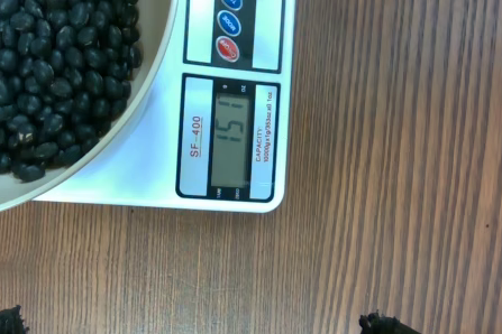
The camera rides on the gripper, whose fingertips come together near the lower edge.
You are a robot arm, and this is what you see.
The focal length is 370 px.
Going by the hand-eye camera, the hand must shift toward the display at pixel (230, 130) up.
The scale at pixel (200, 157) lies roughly 120 mm from the fingertips.
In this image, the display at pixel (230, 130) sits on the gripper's right.
